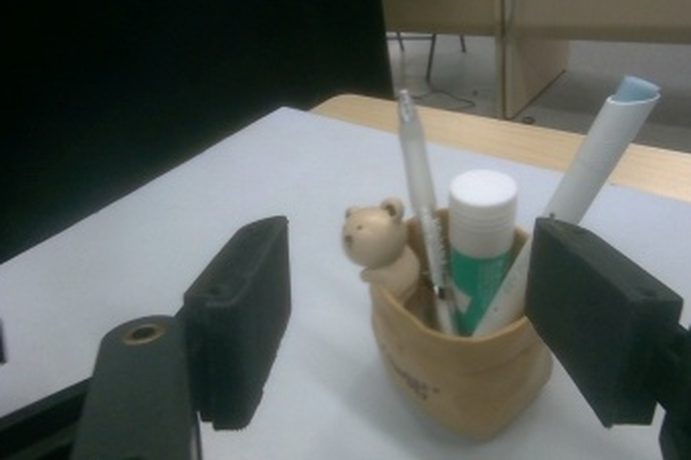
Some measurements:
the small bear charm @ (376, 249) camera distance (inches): 7
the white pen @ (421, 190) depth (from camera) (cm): 20
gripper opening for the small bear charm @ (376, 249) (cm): 2
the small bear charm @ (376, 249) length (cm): 4
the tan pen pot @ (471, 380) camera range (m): 0.17
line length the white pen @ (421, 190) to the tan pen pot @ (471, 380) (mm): 81
